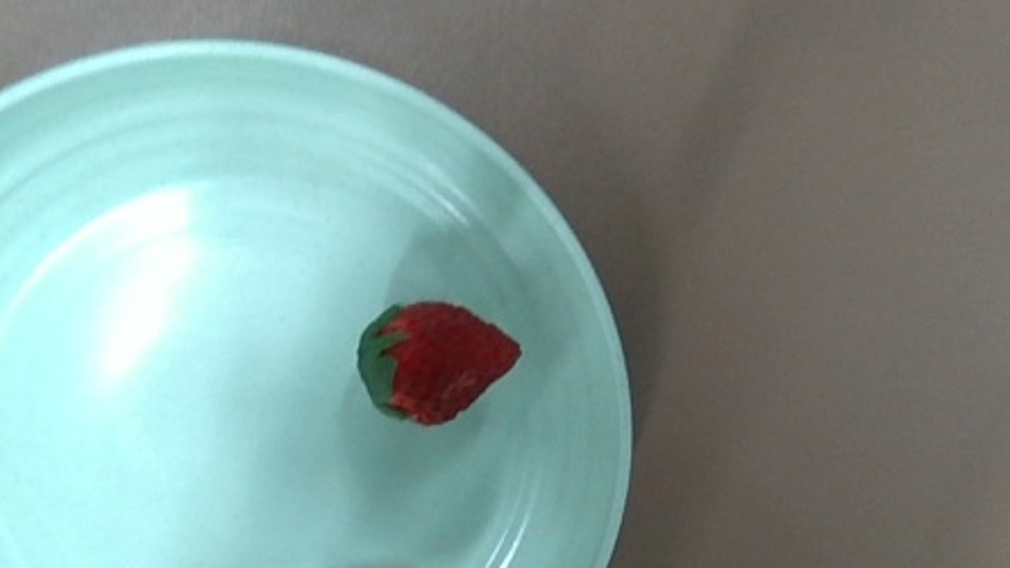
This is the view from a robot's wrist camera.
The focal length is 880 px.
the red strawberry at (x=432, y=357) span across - 3.2 centimeters
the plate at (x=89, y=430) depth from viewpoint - 22.7 centimeters
